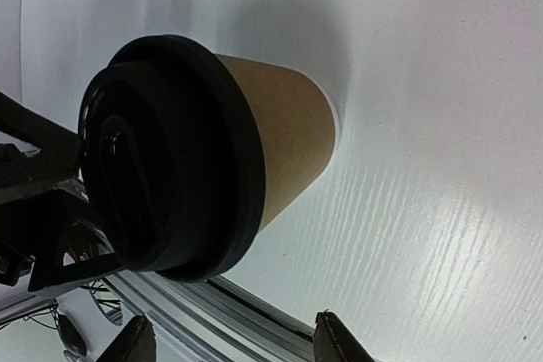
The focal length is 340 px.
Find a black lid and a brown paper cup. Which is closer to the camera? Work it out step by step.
Black lid: at (173, 165), depth ≈ 8.8 cm
Brown paper cup: at (290, 108), depth ≈ 12.5 cm
Comparison: 8.8 < 12.5
Answer: black lid
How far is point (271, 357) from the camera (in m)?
0.224
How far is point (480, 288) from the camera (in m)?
0.133
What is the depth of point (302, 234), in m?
0.199
